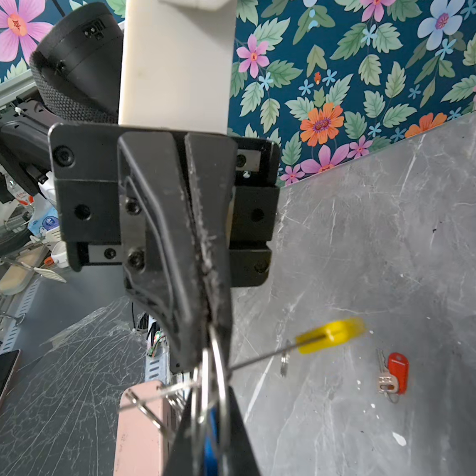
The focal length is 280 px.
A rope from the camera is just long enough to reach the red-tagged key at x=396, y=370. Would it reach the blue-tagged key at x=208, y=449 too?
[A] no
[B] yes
B
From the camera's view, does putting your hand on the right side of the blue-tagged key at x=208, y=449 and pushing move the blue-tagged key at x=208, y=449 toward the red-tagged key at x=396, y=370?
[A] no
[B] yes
A
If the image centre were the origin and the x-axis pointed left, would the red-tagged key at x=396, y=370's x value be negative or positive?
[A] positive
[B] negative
B
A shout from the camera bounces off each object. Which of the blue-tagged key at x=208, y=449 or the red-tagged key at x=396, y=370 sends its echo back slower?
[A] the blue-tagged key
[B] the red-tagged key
B
